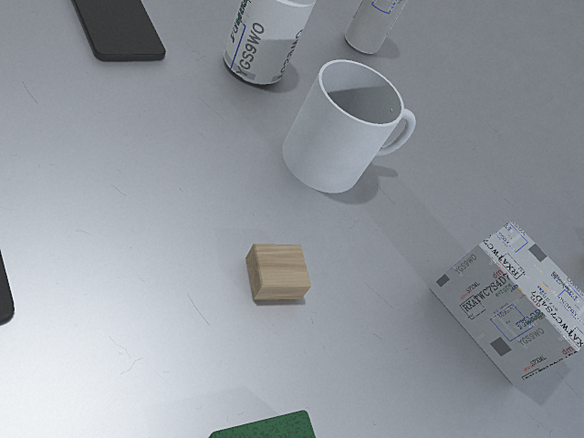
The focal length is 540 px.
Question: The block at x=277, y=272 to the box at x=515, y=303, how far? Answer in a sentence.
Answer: Taking depth into account, the block at x=277, y=272 and the box at x=515, y=303 are 209 millimeters apart.

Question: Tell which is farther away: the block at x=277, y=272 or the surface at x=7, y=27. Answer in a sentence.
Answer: Depth comparison of the block at x=277, y=272 and the surface at x=7, y=27: the farther is the surface at x=7, y=27.

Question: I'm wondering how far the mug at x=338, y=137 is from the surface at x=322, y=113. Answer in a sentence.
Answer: Between the surface at x=322, y=113 and the mug at x=338, y=137, the distance is 27 millimeters.

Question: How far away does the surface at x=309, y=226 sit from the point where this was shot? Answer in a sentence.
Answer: The image puts the surface at x=309, y=226 at a depth of 528 millimeters.

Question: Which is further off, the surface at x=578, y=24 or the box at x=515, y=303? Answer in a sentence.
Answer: Of the surface at x=578, y=24 and the box at x=515, y=303, the more remote from the camera is the surface at x=578, y=24.

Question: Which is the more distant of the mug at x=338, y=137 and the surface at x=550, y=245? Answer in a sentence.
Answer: As for the mug at x=338, y=137 and the surface at x=550, y=245, the farther away is the surface at x=550, y=245.

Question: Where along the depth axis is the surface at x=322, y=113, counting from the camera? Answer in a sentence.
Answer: From the lens, the surface at x=322, y=113 is about 501 millimeters away.

